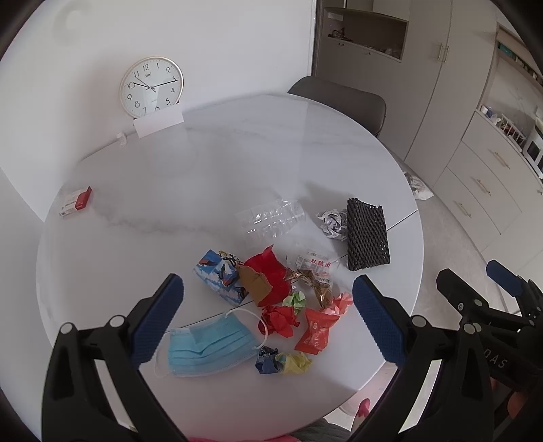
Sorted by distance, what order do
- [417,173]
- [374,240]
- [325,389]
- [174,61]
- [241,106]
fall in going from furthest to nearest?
1. [417,173]
2. [241,106]
3. [174,61]
4. [374,240]
5. [325,389]

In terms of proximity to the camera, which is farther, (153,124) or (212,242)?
(153,124)

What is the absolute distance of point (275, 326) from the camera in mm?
281

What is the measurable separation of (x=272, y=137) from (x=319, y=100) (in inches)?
16.59

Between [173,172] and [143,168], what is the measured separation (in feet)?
0.399

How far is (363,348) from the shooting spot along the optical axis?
0.907 feet

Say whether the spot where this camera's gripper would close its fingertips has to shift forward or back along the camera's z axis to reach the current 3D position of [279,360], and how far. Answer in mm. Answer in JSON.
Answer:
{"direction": "forward", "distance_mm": 125}

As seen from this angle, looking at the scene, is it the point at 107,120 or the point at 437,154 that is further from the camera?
the point at 437,154

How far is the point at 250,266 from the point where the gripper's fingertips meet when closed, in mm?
213

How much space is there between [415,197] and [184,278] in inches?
70.42

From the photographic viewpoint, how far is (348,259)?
35.5 cm

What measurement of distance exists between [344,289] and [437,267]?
1345 millimetres

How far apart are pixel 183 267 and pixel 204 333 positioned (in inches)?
5.51

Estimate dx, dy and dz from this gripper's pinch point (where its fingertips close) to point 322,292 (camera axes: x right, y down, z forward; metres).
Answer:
(0.087, 0.075, 0.175)

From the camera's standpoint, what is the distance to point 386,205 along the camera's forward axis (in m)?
0.451

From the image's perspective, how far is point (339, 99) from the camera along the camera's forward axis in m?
0.771

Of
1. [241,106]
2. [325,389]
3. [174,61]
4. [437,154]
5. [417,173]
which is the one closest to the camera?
[325,389]

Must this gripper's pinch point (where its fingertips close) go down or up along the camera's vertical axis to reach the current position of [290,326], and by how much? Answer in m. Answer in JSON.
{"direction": "down", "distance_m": 0.120}

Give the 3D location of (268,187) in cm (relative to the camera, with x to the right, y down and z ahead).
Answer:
(0.5, -8.0, 47.9)

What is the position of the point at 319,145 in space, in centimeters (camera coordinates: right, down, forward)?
(16.0, -23.2, 58.4)

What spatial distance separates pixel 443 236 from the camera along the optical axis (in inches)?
48.80

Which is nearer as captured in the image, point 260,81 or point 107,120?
point 107,120

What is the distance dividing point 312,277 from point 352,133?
55.4 cm

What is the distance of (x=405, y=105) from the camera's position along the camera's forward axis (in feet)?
4.476

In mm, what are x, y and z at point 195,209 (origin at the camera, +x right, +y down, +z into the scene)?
(-159, -29, 444)

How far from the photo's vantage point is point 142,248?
1.264ft

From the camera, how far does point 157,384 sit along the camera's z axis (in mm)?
235
